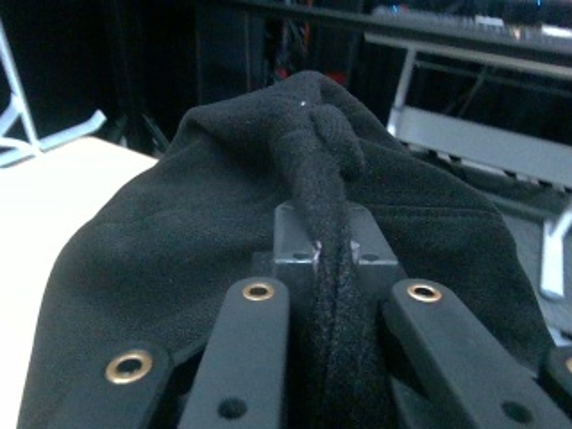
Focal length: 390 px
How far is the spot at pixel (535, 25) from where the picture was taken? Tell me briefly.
The camera sees the spot at pixel (535, 25) at a depth of 1.4 meters.
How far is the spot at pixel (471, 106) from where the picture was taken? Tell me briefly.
The camera sees the spot at pixel (471, 106) at a depth of 1.7 meters.
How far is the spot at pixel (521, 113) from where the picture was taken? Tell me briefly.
The camera sees the spot at pixel (521, 113) at a depth of 1.6 meters.
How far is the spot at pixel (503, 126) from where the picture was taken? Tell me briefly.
The camera sees the spot at pixel (503, 126) at a depth of 1.7 meters.
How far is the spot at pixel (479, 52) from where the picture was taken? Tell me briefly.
The camera sees the spot at pixel (479, 52) at a depth of 1.1 meters.
